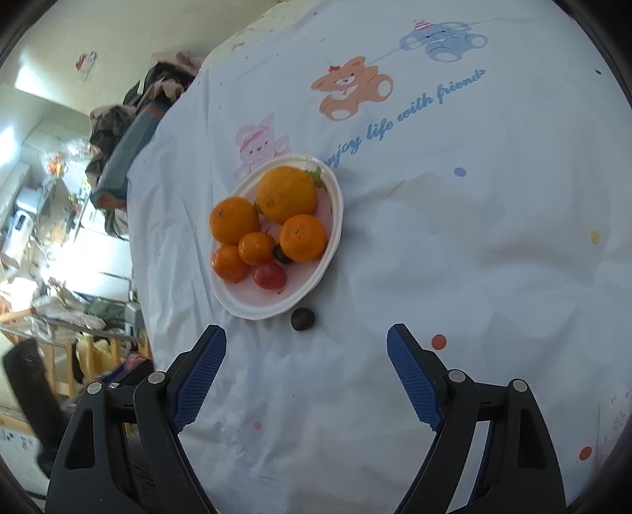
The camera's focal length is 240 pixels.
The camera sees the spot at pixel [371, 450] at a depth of 5.7 in.
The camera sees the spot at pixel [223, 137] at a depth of 15.9 in.
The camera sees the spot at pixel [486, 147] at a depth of 5.8 in.
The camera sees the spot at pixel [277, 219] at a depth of 9.7 in.
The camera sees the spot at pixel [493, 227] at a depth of 5.4 in.
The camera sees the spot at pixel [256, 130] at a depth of 14.1 in.
